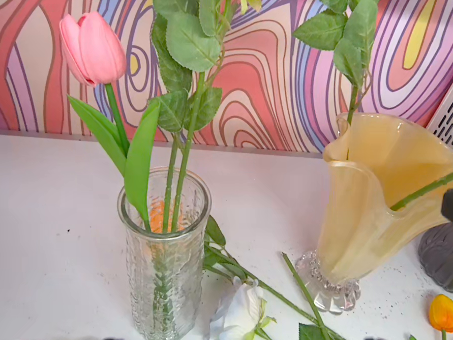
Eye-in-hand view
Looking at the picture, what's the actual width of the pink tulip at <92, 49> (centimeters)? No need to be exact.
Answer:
About 4 centimeters, judging by the image.
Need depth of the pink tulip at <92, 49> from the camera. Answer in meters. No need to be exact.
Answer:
Estimated at 0.21 meters.
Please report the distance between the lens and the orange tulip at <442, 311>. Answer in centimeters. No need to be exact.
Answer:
Around 45 centimeters.
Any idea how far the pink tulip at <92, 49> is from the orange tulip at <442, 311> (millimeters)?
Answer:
Around 495 millimeters.
